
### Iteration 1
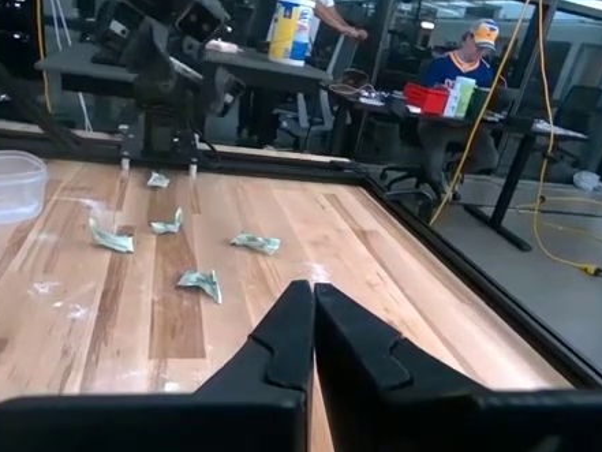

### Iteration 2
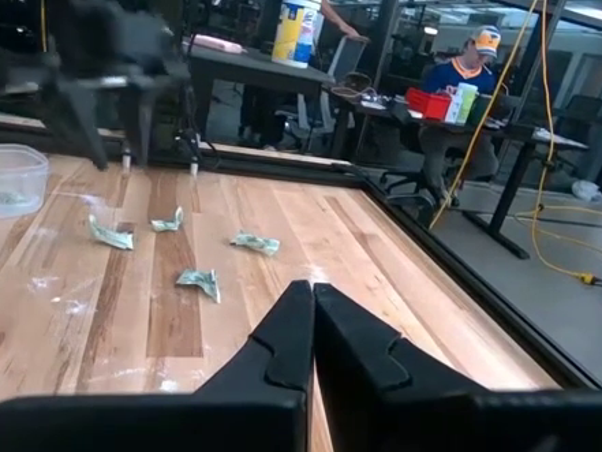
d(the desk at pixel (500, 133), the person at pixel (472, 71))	0.39 metres
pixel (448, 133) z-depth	2.72 metres
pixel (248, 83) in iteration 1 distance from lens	1.19 metres
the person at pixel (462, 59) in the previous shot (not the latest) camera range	2.54 metres
